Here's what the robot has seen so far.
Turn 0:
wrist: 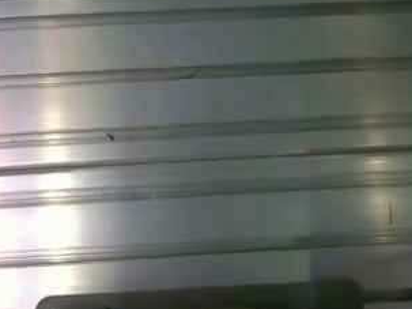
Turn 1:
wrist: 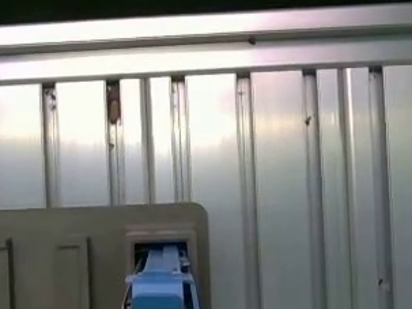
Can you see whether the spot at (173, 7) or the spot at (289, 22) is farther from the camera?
Of the spot at (173, 7) and the spot at (289, 22), the more distant from the viewpoint is the spot at (173, 7).

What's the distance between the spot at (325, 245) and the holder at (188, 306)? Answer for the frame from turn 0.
In the real scene, the spot at (325, 245) and the holder at (188, 306) are separated by 4.0 inches, point to point.

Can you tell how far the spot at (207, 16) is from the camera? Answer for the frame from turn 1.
Looking through the camera, the spot at (207, 16) is about 13.2 inches away.

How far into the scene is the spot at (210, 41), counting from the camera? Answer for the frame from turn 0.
Seen from the camera, the spot at (210, 41) lies at a depth of 14.7 inches.

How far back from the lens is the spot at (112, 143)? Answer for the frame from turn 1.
From the lens, the spot at (112, 143) is about 13.0 inches away.

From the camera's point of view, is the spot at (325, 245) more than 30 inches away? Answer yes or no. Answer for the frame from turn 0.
no

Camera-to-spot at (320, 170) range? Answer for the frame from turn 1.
Relative to the camera, the spot at (320, 170) sits at a depth of 13.3 inches.

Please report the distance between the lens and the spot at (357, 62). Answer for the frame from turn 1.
From where the picture was taken, the spot at (357, 62) is about 13.4 inches away.

